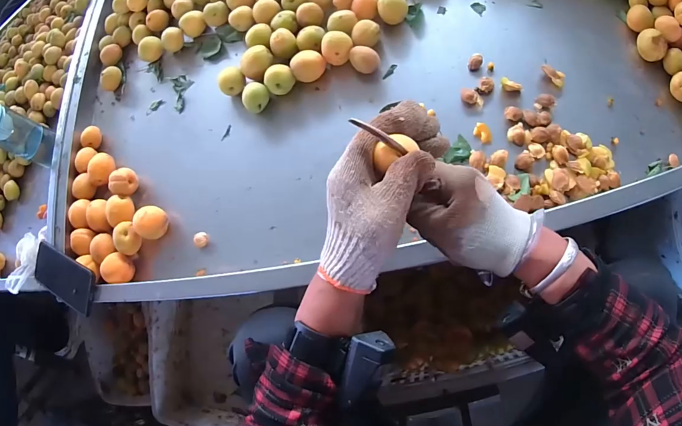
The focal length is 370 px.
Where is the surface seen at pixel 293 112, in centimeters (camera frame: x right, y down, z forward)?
(-7.0, -14.8, 52.5)

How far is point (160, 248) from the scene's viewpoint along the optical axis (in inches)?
20.51

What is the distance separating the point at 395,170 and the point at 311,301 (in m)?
0.126

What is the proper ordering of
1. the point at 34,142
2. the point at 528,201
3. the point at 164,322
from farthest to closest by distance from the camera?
the point at 164,322 > the point at 34,142 > the point at 528,201

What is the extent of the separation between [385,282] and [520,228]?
0.479 meters

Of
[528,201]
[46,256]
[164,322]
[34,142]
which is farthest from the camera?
[164,322]

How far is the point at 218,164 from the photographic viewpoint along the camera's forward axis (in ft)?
1.712

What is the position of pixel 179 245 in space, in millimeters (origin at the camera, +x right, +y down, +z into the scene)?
(-240, 52, 513)

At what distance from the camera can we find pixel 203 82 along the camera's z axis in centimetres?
56.1

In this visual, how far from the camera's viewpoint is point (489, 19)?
0.479 metres

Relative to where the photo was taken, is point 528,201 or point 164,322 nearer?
point 528,201

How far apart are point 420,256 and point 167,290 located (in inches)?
12.95

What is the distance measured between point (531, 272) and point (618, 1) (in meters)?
0.569

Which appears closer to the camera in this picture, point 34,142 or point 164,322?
point 34,142

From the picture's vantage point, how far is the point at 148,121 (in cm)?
57.9

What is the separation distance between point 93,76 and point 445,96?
0.706 m

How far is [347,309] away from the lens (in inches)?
11.63

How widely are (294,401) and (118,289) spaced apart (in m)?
0.339

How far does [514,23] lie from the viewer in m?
0.468

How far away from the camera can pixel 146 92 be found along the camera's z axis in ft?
1.944

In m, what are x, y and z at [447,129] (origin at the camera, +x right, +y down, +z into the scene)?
(0.139, -0.107, 0.457)

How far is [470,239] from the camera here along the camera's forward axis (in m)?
0.267
